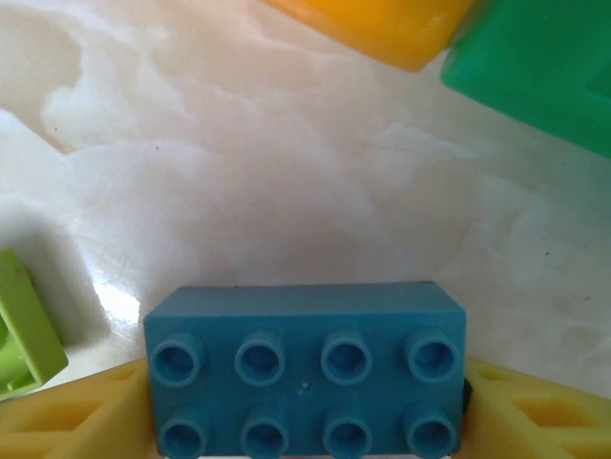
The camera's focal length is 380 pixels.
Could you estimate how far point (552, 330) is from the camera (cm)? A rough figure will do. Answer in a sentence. In this image, the depth of point (552, 330) is roughly 9 cm.
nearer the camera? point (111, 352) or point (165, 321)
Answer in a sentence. Between point (111, 352) and point (165, 321), the one more in the foreground is point (165, 321).
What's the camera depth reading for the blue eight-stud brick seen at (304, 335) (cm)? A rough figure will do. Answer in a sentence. The distance from the camera to the blue eight-stud brick seen at (304, 335) is 7 cm.
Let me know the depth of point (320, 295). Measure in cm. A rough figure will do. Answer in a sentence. Seen from the camera, point (320, 295) lies at a depth of 8 cm.
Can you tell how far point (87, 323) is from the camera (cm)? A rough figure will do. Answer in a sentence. From the lens, point (87, 323) is about 9 cm away.
